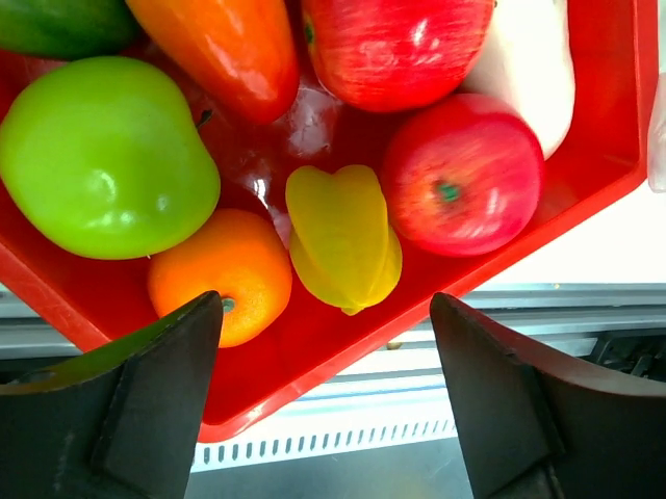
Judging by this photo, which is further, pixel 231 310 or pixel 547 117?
pixel 547 117

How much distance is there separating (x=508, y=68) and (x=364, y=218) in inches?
4.16

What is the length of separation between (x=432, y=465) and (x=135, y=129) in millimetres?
408

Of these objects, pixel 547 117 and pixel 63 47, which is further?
pixel 547 117

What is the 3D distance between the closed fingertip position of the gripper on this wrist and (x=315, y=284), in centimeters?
3.1

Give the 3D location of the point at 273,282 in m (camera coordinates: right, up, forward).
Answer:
(-0.031, -0.015, 0.206)

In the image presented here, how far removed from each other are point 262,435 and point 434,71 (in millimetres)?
290

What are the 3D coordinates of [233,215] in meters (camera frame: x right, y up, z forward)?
(-0.052, 0.019, 0.208)

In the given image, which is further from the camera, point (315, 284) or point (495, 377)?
point (315, 284)

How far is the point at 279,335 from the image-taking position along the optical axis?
231 mm

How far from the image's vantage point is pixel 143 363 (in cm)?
8.7

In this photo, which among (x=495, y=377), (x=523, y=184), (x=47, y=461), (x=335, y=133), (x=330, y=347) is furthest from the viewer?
(x=335, y=133)

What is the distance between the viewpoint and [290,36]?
6.47 inches

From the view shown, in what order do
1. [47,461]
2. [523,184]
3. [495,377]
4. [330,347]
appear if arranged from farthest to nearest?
[330,347] → [523,184] → [495,377] → [47,461]

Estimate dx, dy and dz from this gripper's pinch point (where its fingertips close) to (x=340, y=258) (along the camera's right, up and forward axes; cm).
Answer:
(0.4, 1.7, 2.2)

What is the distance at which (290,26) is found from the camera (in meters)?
0.166

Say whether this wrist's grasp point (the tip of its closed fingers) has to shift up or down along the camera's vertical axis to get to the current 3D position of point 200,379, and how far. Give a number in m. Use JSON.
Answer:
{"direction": "down", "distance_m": 0.020}

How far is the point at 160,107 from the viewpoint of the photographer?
151 mm

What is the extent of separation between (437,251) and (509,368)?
0.405 feet

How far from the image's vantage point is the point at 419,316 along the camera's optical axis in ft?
0.713

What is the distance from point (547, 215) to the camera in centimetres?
22.3

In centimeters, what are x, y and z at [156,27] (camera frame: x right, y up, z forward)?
(-6.4, 8.1, 14.3)

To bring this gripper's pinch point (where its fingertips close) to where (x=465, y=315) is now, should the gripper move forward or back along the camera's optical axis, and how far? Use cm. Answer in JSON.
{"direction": "back", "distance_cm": 2.9}

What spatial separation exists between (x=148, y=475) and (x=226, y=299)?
0.351 feet

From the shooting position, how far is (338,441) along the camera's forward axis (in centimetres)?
35.4

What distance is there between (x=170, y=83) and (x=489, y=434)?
0.531ft

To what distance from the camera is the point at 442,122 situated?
7.40 inches
